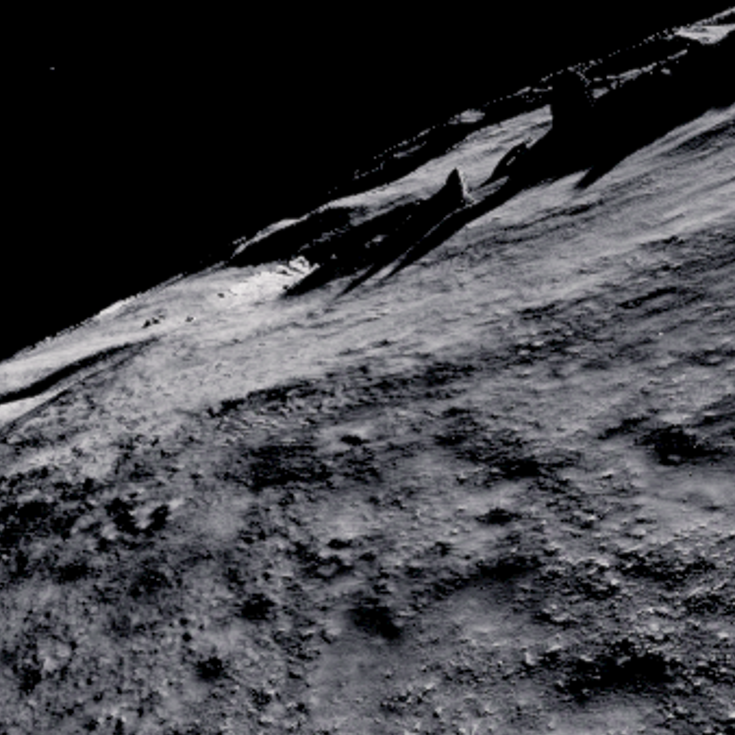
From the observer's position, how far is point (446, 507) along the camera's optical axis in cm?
953

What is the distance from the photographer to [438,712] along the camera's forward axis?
20.6 feet

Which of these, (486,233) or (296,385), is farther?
(486,233)

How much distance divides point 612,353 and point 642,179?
1719 centimetres

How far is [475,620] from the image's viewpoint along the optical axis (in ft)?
23.2

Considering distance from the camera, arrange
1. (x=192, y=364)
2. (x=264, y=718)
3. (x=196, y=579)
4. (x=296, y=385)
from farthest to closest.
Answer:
(x=192, y=364)
(x=296, y=385)
(x=196, y=579)
(x=264, y=718)

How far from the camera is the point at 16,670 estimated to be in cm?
1180

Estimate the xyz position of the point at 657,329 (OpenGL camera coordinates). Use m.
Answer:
(5.00, 0.65, -11.40)

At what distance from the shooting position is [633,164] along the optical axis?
1193 inches

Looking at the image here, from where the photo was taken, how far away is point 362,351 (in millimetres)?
20521

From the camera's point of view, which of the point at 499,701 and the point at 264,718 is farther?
the point at 264,718

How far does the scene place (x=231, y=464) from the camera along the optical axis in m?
16.0

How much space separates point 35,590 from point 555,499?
11.0 metres

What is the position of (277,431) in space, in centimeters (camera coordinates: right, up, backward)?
(-202, -152, -1666)

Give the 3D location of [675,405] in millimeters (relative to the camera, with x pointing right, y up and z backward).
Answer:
(4112, -507, -8805)

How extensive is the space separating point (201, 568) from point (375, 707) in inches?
227

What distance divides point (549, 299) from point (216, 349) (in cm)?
1880

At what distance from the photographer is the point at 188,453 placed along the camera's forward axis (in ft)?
60.1

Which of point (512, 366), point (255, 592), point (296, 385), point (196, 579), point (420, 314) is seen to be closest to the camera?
point (255, 592)

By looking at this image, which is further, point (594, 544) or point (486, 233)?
point (486, 233)

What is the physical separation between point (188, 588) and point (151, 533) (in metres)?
3.20

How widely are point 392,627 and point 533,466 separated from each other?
297 centimetres

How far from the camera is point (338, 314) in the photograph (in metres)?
29.2
